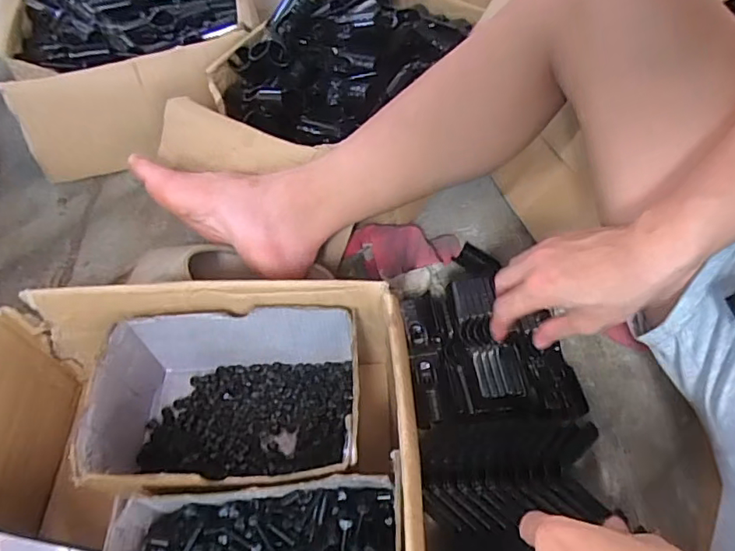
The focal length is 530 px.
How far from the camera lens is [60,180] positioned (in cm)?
73.9

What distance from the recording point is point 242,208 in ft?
1.801

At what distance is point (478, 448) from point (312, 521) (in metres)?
0.173

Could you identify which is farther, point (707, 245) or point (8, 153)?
point (8, 153)

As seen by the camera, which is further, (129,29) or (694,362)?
(129,29)

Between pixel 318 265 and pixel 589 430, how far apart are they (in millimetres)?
319

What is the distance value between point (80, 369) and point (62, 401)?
3.2 centimetres

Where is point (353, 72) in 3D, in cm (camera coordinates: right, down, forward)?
(-1.5, -23.6, 62.3)

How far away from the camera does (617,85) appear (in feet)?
1.452

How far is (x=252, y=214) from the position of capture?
1.793 ft

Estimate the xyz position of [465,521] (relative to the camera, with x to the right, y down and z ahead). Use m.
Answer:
(0.081, 0.202, 0.434)

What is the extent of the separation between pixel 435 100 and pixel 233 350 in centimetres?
30.5

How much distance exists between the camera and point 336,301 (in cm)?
47.0

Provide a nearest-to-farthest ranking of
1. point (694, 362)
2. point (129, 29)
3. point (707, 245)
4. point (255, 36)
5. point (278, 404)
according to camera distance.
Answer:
point (707, 245) < point (694, 362) < point (278, 404) < point (255, 36) < point (129, 29)

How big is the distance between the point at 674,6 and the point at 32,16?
2.746 feet

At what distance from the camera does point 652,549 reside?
252 millimetres

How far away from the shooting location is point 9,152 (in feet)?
2.568

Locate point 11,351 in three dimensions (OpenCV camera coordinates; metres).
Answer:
(-0.289, 0.062, 0.453)

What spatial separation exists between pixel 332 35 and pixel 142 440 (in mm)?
484

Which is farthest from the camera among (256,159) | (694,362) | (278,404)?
(256,159)

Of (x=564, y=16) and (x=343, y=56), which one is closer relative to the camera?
(x=564, y=16)

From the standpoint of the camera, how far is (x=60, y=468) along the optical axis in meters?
0.501

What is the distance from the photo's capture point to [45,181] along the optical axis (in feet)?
2.425
